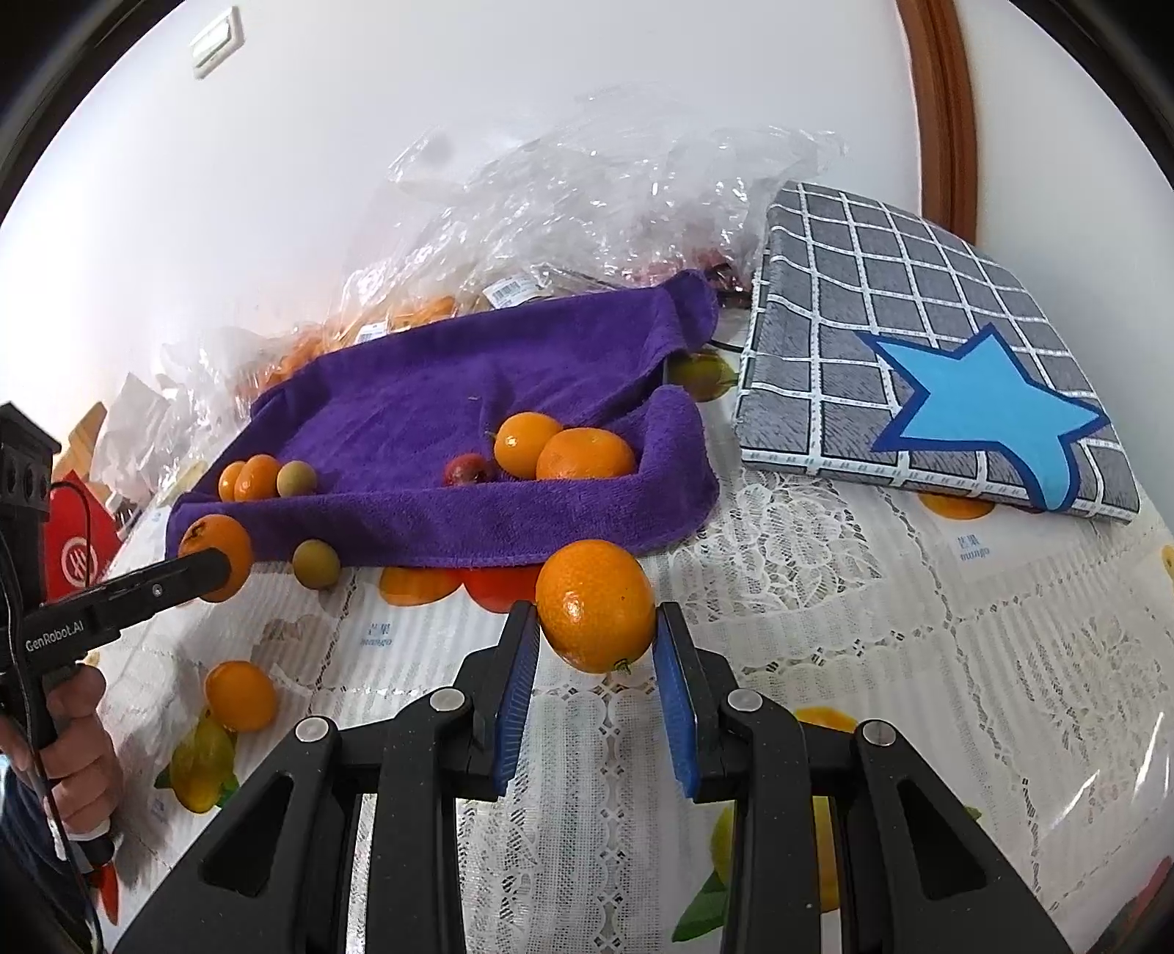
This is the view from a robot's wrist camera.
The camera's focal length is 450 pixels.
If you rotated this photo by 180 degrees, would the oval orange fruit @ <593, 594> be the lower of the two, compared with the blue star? No
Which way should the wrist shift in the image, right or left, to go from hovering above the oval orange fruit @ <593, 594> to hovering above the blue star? Right
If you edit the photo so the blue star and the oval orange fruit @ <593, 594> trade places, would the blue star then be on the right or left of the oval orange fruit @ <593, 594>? Left
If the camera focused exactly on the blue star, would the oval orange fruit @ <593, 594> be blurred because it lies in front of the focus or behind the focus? In front of the focus
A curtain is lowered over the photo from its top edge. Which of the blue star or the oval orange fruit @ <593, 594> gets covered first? The blue star
